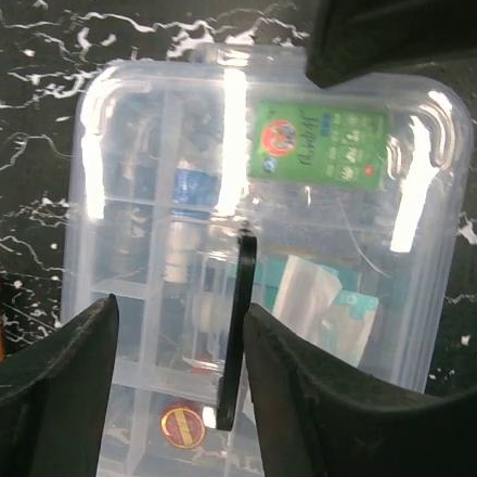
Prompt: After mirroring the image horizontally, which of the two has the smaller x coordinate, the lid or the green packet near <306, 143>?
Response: The green packet

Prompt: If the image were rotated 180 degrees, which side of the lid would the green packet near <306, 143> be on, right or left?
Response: Left

